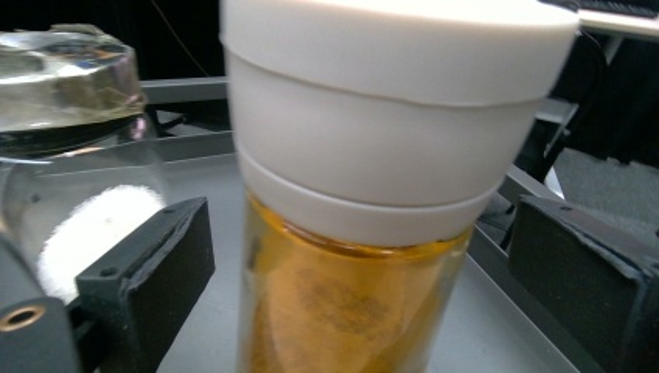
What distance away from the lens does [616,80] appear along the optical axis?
1685mm

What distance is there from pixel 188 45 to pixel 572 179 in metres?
1.920

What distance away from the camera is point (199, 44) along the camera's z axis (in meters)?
1.420

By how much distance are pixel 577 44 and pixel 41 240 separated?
3.172ft

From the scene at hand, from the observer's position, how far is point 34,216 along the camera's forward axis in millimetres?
98

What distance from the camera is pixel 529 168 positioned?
97.5 cm

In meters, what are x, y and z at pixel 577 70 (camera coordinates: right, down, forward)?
(0.591, -0.277, 0.793)

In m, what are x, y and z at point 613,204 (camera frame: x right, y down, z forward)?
(1.329, 0.079, 1.559)

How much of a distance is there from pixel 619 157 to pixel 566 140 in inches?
52.03

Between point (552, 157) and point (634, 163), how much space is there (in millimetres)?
1399

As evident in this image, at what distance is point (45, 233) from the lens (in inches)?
3.99

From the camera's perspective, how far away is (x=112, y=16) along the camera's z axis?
46.33 inches

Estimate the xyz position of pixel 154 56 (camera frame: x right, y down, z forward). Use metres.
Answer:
(-0.689, -0.520, 1.332)

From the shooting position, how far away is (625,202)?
5.176 ft

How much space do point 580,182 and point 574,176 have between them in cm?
5.2

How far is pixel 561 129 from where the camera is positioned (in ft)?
3.130

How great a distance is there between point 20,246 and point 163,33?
147.9 cm

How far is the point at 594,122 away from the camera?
1834 millimetres
